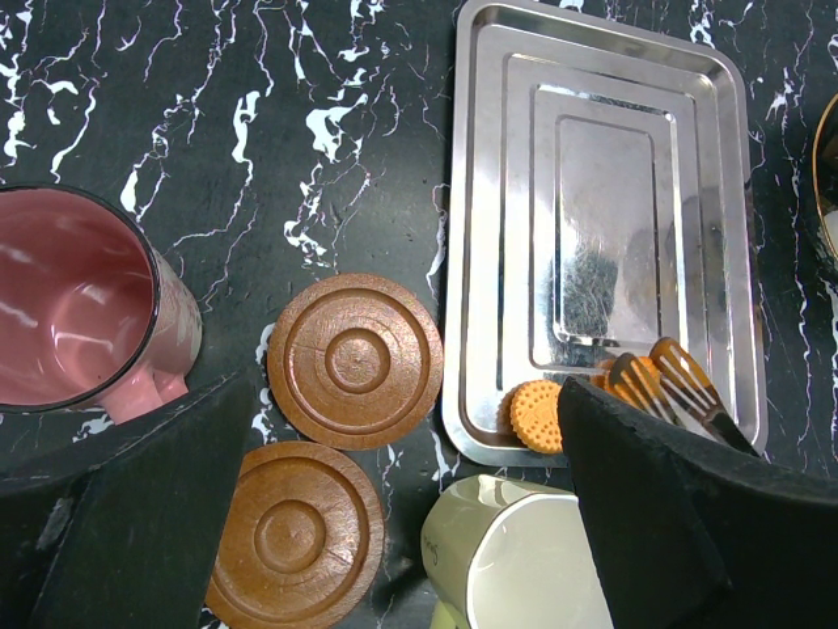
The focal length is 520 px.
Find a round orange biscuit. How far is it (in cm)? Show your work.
Position in the image: (533, 412)
Opposite edges: (536, 381), (536, 451)
Size in pixels = 451 - 381 = 70 px
Actual size ≈ 4.5 cm
Distance from the camera = focal length · actual size / size in pixels = 520 · 4.5 / 70 = 33.4 cm
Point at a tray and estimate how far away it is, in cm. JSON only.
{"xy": [600, 171], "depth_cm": 39.5}
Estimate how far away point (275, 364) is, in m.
0.31
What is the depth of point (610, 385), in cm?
35.2
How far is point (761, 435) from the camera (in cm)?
37.9
